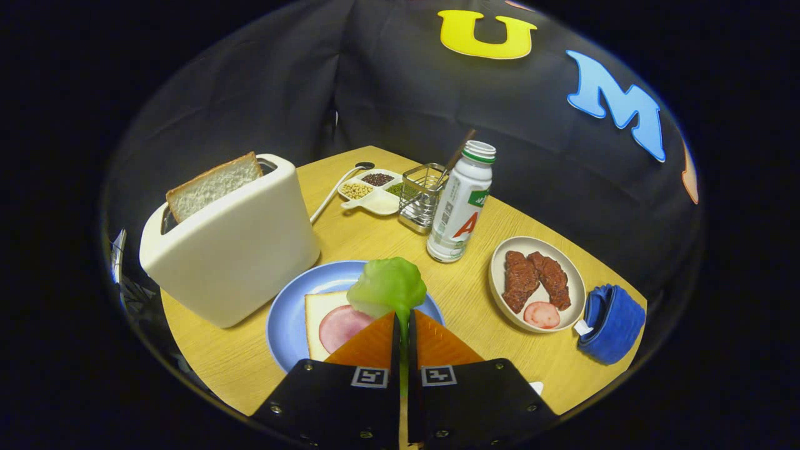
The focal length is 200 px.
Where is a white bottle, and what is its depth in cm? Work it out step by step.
Pixel: (461, 203)
Edge pixels: (440, 194), (482, 210)
Span in the image = √((482 - 440)² + (210 - 194)²) = 45 px
Physical span ≈ 5.9 cm
Distance from the camera = focal length · physical span / span in the image = 200 · 5.9 / 45 = 26.2 cm
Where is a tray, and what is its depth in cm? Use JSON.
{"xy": [537, 281], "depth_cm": 25.5}
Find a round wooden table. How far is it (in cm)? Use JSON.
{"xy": [474, 294], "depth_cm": 26.1}
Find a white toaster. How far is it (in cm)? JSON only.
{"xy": [237, 250], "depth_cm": 14.6}
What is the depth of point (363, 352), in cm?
8.2
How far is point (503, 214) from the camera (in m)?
0.429
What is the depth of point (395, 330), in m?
0.107
